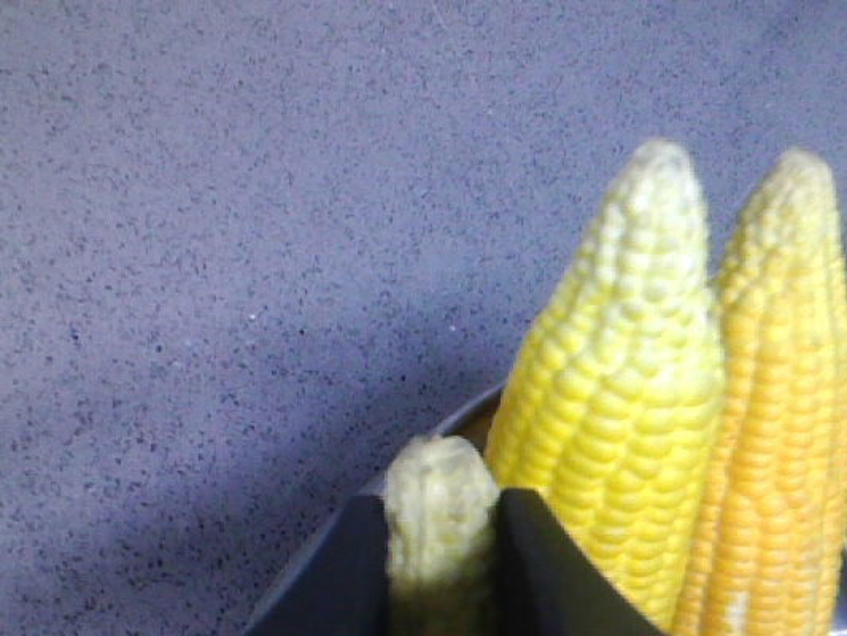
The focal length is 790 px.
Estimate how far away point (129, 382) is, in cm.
30.0
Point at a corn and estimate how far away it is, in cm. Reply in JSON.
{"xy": [607, 417], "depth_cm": 13.5}
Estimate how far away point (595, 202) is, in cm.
41.7
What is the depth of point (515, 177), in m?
0.41
